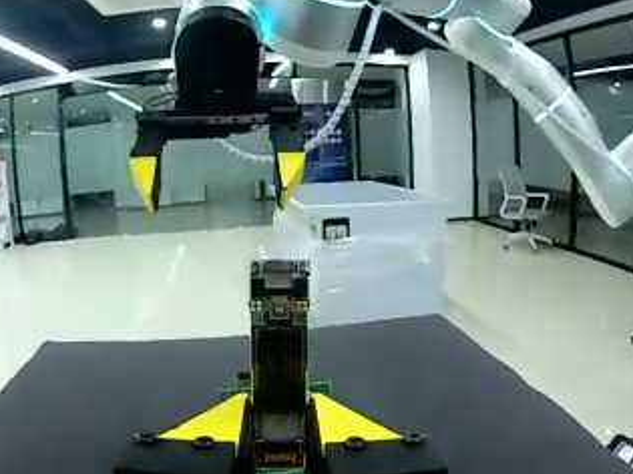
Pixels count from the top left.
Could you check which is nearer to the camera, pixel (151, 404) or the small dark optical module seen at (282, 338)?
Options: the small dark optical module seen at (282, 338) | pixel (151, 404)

the small dark optical module seen at (282, 338)

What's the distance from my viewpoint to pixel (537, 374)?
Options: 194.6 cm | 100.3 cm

194.6 cm

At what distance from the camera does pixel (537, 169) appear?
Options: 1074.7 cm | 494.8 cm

494.8 cm

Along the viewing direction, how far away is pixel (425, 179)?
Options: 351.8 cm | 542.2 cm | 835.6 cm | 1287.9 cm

542.2 cm

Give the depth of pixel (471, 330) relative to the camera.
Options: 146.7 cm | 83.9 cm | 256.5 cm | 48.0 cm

256.5 cm

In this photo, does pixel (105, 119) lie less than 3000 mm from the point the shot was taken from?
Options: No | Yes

No

